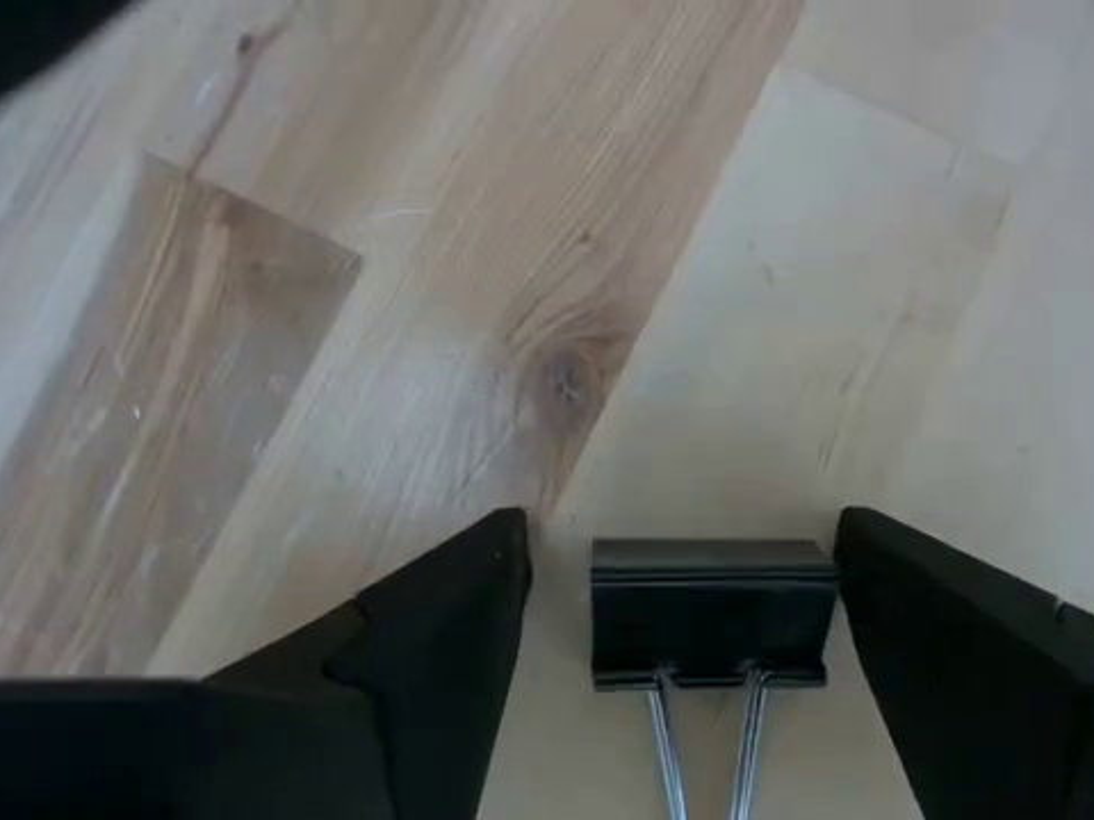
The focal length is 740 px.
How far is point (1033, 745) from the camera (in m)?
0.064
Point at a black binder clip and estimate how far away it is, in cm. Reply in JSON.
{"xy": [712, 604], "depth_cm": 9.4}
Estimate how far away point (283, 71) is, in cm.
10.8
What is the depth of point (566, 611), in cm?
10.0
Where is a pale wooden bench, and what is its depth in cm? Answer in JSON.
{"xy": [568, 251], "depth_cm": 10.5}
